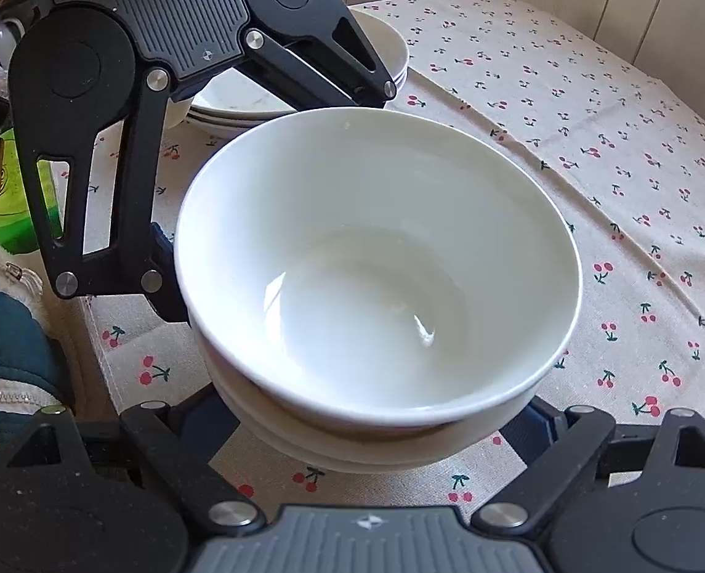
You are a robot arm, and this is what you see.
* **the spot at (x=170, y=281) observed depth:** 139 millimetres.
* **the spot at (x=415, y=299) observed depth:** 148 millimetres.
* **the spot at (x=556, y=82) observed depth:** 377 millimetres.
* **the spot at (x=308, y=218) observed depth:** 149 millimetres.
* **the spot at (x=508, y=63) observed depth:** 392 millimetres.
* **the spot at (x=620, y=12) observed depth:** 576 millimetres.
